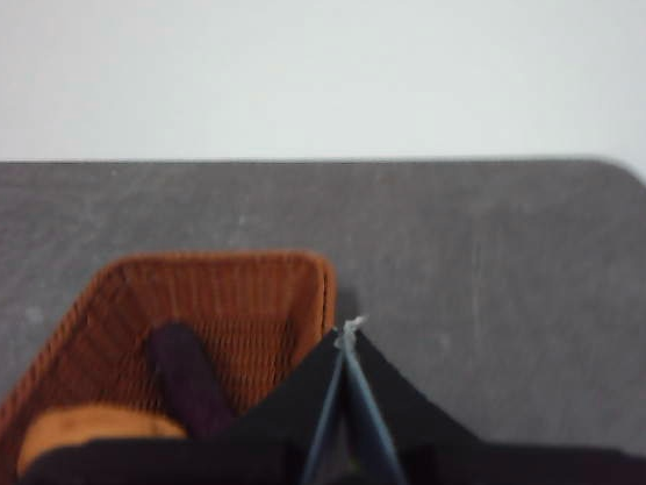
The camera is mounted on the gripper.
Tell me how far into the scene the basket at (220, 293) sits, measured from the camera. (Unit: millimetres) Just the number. 459
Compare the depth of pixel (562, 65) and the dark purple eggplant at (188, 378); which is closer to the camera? dark purple eggplant at (188, 378)
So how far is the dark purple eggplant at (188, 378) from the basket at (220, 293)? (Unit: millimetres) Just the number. 115
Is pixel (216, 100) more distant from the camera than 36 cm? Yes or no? Yes
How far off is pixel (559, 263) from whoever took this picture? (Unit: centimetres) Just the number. 54.3
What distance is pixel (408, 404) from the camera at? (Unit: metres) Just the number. 0.091
